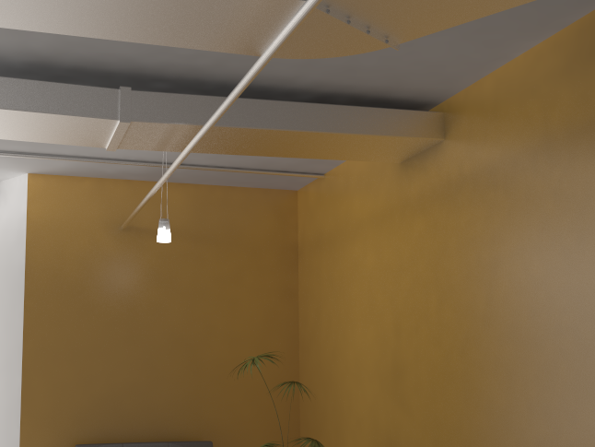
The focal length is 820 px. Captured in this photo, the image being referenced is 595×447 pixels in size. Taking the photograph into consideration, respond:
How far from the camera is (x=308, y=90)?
8247mm

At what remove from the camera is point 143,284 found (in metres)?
11.6

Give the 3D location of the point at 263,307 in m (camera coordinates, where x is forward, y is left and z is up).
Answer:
(12.20, 0.50, -1.26)

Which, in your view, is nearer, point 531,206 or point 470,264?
point 531,206

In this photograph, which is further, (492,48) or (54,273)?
(54,273)

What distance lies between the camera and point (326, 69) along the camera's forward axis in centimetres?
769

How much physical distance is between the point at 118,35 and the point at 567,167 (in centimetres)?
367

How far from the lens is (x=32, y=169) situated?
1111cm

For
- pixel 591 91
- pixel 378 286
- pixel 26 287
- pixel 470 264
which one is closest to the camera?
pixel 591 91

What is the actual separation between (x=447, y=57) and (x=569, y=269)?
2187 mm

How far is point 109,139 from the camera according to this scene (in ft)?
26.4

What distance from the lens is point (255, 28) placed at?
19.0 feet

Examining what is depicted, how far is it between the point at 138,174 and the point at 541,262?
250 inches

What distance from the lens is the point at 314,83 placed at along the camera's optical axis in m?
8.04

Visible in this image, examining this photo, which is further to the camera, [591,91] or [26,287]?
[26,287]

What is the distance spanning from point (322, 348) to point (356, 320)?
1.21m

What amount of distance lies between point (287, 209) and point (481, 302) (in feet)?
17.2

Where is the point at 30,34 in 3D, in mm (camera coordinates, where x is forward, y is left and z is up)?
(6731, 2207, 1563)

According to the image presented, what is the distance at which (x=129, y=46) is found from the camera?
7.03m

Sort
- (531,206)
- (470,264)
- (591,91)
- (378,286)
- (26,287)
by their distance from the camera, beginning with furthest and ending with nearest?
1. (26,287)
2. (378,286)
3. (470,264)
4. (531,206)
5. (591,91)

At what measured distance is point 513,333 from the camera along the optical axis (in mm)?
7277

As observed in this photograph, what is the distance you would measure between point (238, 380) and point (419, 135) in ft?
16.7

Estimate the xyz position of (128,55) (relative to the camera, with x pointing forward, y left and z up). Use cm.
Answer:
(724, 150, 148)
